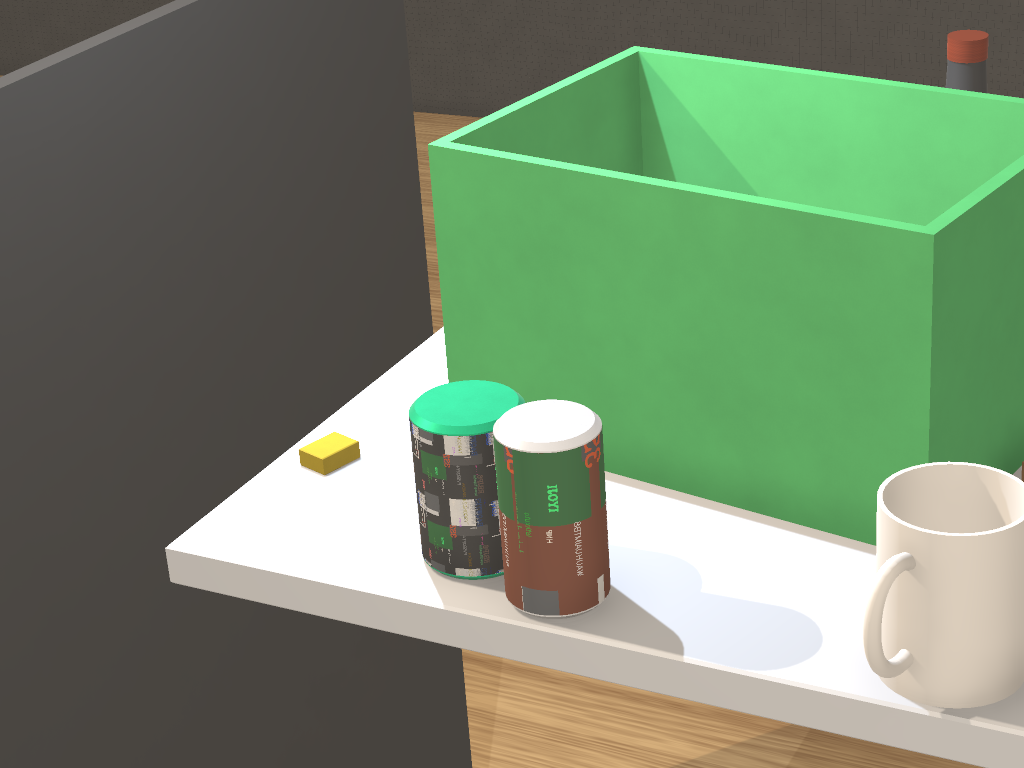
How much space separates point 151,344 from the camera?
175.5 cm

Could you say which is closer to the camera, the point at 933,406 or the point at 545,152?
the point at 933,406

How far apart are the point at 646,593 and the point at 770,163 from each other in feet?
1.373

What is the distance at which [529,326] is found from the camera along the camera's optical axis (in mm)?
1417

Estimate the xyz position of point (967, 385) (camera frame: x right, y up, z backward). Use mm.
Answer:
(287, -1, -1286)

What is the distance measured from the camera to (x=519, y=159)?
136.7 centimetres

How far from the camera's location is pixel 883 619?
1.153m

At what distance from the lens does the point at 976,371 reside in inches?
50.92

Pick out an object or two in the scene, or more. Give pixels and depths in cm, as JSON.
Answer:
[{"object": "block", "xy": [329, 453], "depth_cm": 144.9}]

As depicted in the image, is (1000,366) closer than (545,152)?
Yes

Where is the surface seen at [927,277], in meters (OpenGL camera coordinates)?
(0.246, 0.063, -1.210)

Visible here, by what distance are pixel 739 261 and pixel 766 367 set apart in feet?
0.237

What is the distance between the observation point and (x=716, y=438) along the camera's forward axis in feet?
4.446

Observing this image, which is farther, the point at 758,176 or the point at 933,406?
the point at 758,176

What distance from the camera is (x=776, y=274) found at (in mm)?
1275

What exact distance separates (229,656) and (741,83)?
767 mm

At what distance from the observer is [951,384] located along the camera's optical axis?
1265 millimetres

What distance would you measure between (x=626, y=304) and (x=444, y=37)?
3.787 metres
